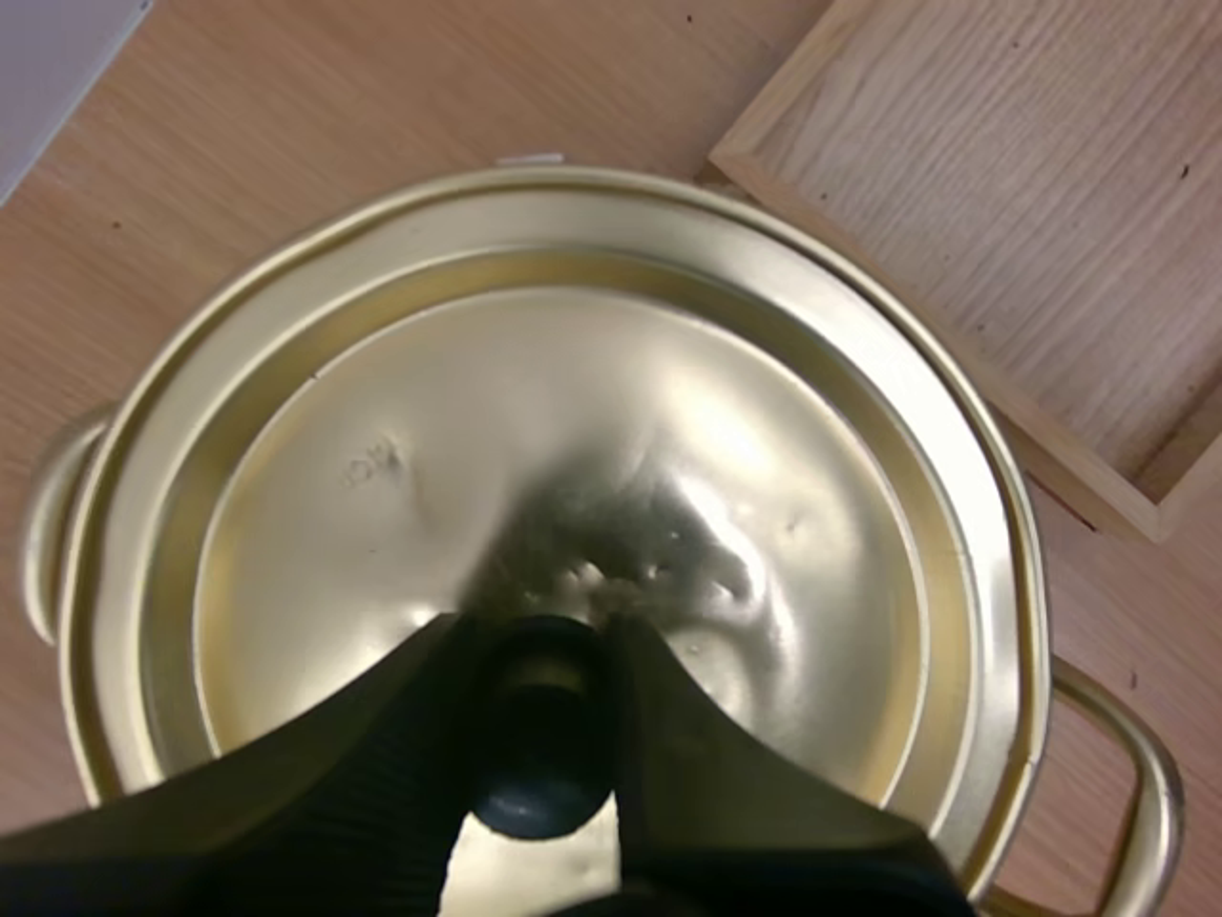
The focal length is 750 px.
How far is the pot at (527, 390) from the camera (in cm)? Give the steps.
Actual size ≈ 16.9 cm
Edges: (52, 449), (1042, 571)
Size in pixels = √((1042 - 52)² + (571 - 449)²) = 997 px
Depth = focal length · actual size / size in pixels = 750 · 16.9 / 997 = 12.7 cm
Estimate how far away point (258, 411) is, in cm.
12.0
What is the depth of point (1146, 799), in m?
0.14
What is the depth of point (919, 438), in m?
0.12
